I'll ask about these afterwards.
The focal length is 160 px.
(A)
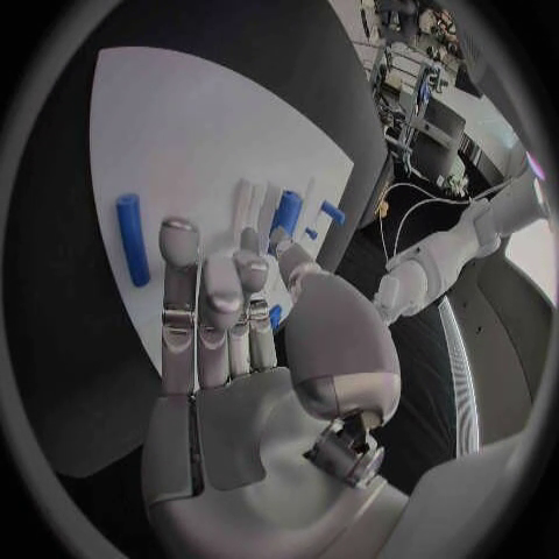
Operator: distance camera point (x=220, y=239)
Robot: 0.140 metres
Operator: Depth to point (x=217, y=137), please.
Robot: 0.089 metres
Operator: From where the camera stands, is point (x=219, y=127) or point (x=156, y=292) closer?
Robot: point (x=219, y=127)
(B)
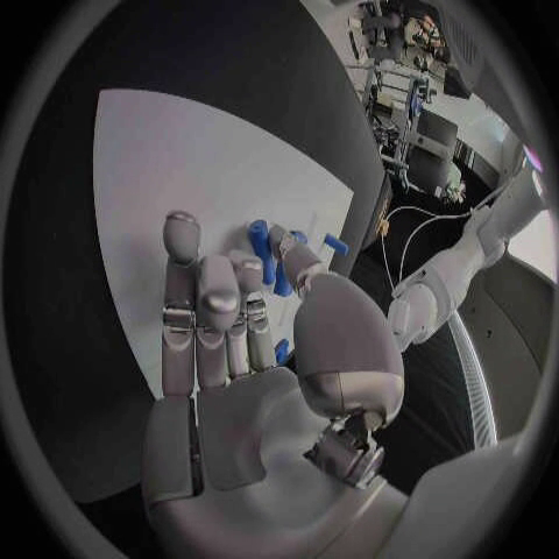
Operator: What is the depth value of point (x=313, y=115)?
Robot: 0.127 metres
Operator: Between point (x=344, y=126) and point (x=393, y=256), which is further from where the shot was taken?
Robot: point (x=393, y=256)
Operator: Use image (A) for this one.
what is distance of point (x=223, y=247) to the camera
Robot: 0.148 metres
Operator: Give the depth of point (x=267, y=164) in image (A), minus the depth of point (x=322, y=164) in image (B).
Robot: -0.043 metres
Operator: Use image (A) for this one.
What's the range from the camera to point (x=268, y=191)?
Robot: 0.151 metres
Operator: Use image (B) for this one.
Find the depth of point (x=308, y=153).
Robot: 0.149 metres
